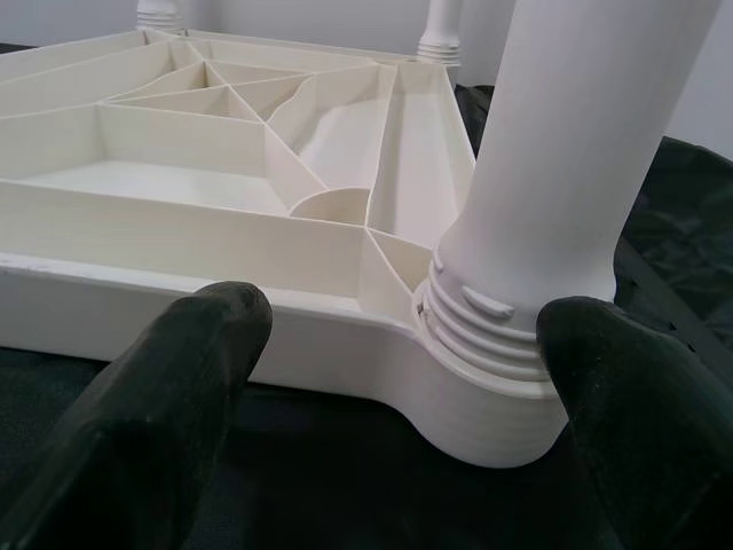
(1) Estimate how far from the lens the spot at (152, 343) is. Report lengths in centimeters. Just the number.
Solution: 6.5
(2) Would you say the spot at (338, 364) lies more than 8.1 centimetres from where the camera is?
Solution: Yes
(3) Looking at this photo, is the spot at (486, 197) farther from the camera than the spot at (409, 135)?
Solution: No
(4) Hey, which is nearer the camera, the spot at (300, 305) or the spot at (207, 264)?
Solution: spot at (300, 305)
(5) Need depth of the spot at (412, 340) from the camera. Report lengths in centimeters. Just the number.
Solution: 11.9
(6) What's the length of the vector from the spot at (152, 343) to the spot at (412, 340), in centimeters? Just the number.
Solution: 6.9
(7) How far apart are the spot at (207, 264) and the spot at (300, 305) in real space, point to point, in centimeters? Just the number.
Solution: 6.1
